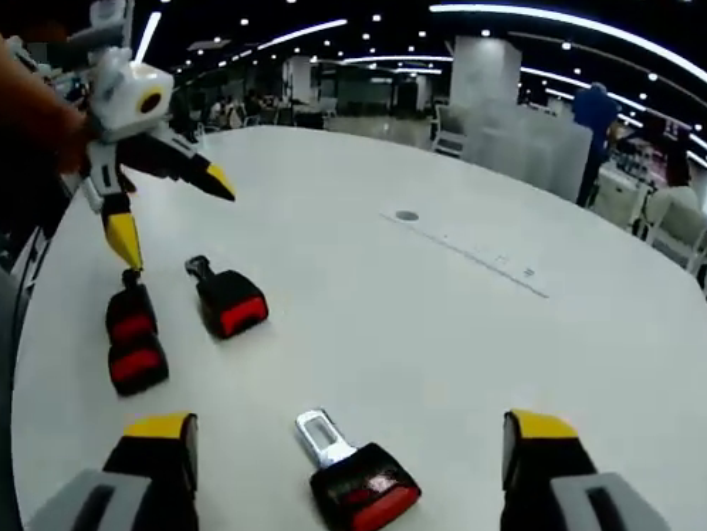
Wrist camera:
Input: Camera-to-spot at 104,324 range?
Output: 23.4 centimeters.
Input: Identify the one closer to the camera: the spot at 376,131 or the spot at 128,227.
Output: The spot at 128,227.
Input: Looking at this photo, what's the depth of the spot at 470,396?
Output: 20.1 centimeters.
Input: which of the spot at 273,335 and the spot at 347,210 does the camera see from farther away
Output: The spot at 347,210.
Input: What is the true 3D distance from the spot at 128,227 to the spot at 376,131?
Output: 587.3 centimeters.
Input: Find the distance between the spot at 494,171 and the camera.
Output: 94.7 centimeters.
